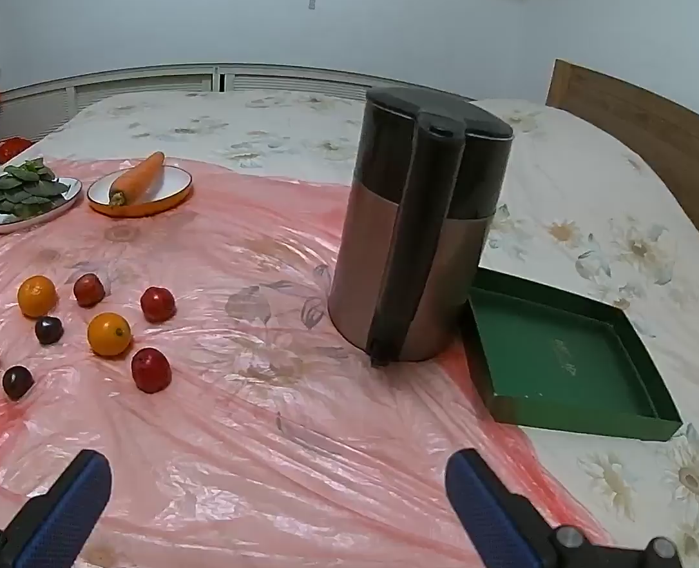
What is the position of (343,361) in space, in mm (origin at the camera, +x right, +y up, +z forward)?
(-5, -70, 356)

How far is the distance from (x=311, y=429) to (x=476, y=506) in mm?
209

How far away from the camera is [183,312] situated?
0.355 meters

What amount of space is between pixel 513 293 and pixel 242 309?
1.158 ft

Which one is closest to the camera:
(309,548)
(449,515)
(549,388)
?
(309,548)

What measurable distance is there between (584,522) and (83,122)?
4.560 feet

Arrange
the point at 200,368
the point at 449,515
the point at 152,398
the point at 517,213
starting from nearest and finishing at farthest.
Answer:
the point at 449,515 → the point at 152,398 → the point at 200,368 → the point at 517,213

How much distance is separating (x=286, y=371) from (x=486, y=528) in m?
0.261

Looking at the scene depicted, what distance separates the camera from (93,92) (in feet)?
5.253

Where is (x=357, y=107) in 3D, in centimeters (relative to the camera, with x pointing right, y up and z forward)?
(4.8, 63.7, 134.0)

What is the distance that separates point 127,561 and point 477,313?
1.411ft

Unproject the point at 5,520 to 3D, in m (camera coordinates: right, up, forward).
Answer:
(-0.209, -0.143, 0.142)

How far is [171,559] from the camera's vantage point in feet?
0.544

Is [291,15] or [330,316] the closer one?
[330,316]

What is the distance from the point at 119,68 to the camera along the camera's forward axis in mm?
1571

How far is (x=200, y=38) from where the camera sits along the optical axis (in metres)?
1.603

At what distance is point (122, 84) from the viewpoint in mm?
1633

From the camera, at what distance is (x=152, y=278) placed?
1.273 ft

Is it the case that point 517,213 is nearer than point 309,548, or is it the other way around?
point 309,548

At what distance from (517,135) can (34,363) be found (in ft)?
3.744

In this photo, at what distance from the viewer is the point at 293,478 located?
0.769ft

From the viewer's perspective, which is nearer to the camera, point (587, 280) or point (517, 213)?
point (587, 280)

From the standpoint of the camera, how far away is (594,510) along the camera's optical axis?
250 millimetres
